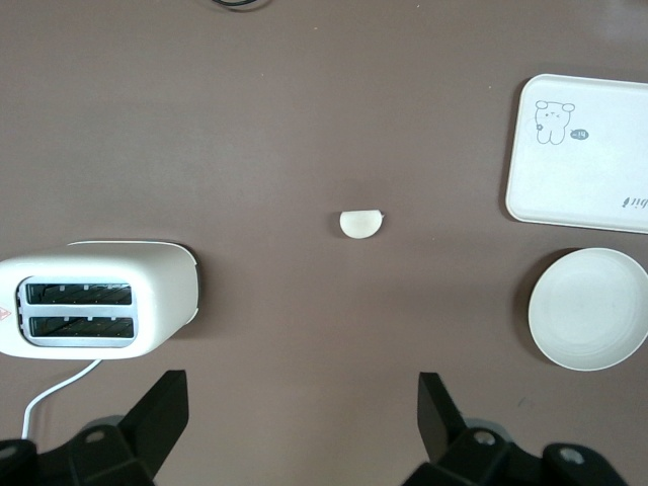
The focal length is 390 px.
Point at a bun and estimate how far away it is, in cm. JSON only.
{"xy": [361, 224], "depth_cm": 60.4}
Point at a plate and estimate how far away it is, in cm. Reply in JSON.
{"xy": [587, 309], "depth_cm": 63.2}
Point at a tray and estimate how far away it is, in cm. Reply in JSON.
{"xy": [582, 152], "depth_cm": 59.8}
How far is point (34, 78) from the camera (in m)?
0.595
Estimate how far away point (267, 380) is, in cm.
65.4
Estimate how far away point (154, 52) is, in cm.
59.0
